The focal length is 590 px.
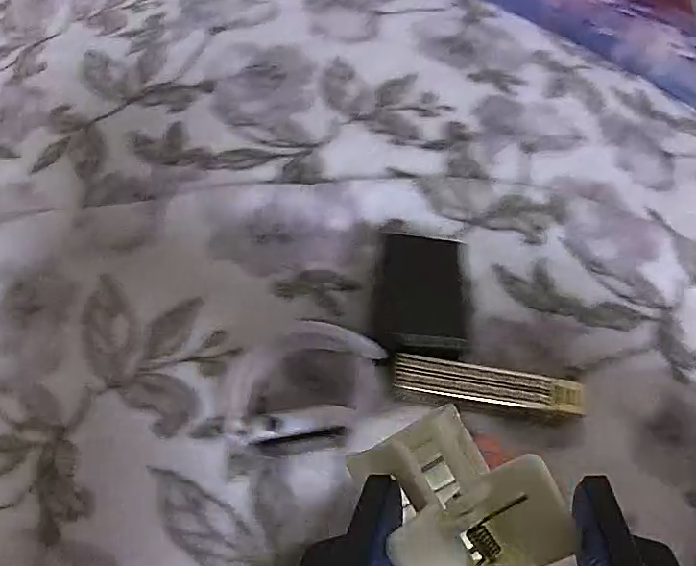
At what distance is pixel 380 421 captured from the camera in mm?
231

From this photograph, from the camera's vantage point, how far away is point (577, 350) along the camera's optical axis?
0.830ft

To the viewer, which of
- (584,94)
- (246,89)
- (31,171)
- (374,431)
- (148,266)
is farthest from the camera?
(584,94)

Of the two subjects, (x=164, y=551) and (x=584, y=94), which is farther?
(x=584, y=94)

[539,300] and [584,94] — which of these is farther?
[584,94]

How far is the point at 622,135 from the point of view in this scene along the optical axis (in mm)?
329

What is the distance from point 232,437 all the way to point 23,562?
0.10 metres

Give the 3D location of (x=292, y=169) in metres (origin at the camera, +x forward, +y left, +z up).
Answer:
(0.289, 0.029, 0.056)

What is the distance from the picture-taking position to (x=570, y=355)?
0.824ft

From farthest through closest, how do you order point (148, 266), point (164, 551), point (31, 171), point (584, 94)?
point (584, 94) → point (31, 171) → point (148, 266) → point (164, 551)

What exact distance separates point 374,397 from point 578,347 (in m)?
0.10

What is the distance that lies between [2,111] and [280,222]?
0.638ft

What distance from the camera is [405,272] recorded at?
236 millimetres

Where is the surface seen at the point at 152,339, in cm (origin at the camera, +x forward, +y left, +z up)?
(24.0, 8.4, -2.2)

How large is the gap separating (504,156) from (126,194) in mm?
196

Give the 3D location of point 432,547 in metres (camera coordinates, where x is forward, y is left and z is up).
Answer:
(0.114, -0.016, -0.055)

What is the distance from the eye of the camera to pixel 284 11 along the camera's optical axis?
35.2 centimetres

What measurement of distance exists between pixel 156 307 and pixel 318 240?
79 mm

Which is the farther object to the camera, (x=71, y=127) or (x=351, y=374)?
(x=71, y=127)

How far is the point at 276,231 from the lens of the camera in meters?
0.27

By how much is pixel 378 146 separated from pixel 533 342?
12.8cm

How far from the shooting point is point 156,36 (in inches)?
13.09

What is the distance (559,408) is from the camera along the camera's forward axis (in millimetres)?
220
